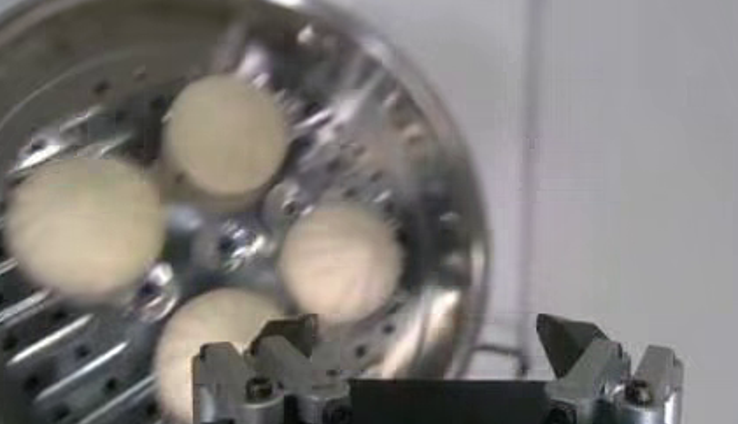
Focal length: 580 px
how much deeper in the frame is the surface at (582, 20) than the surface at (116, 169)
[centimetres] 34.9 cm
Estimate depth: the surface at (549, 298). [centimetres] 56.8 cm
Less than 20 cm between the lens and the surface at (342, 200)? no
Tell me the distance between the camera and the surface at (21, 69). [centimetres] 32.0 cm
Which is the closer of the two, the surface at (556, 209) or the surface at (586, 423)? the surface at (586, 423)
